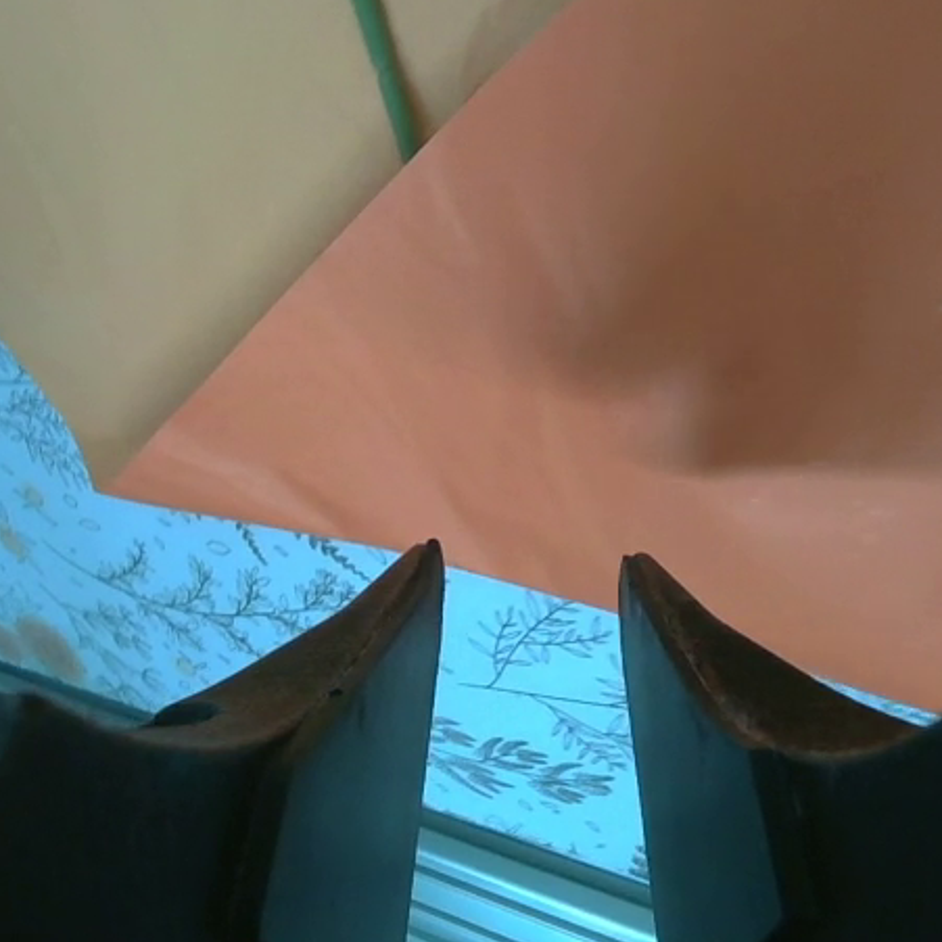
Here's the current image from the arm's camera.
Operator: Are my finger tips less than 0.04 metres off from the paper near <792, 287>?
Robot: no
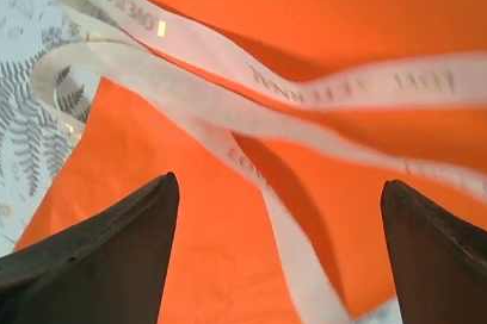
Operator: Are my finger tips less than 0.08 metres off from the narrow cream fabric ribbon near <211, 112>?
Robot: no
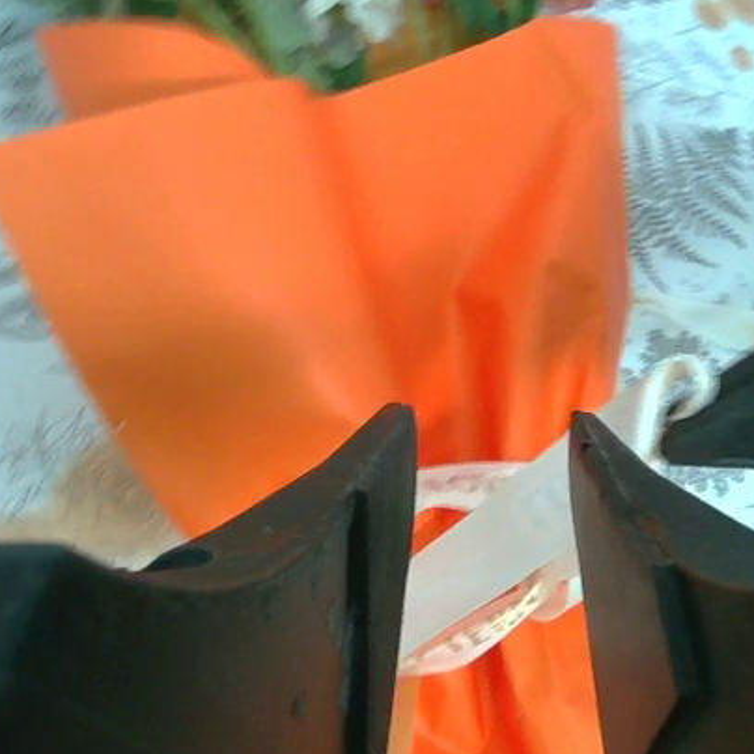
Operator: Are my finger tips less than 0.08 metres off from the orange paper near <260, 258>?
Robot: no
